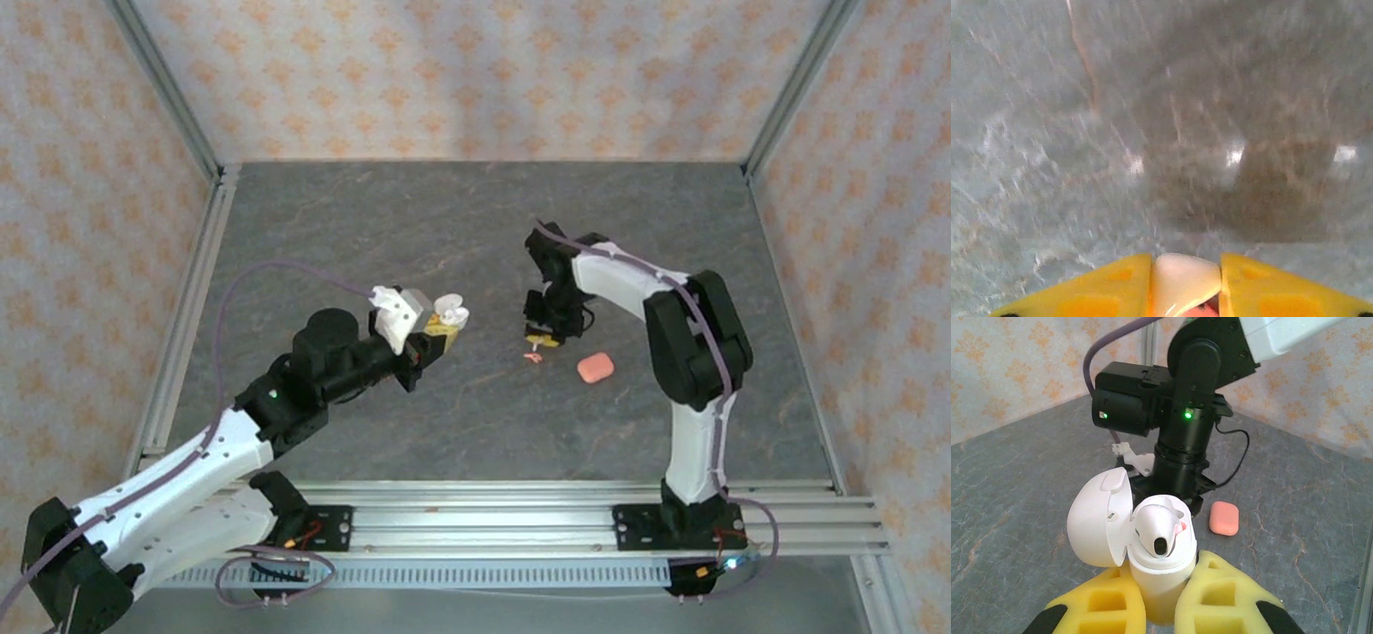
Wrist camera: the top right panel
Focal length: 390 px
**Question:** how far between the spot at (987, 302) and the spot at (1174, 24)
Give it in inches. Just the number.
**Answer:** 5.0

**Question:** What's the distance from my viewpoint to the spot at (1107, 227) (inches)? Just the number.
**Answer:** 4.3

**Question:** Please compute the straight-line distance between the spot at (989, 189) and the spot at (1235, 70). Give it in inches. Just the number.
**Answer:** 3.1

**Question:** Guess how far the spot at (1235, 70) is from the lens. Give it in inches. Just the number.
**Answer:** 3.0

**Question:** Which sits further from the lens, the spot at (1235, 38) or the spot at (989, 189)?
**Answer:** spot at (989, 189)

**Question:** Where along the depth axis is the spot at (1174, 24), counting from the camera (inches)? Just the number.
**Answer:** 2.9

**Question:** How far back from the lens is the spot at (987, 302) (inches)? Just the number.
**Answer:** 5.8

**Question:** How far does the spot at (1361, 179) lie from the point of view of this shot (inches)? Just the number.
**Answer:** 3.2

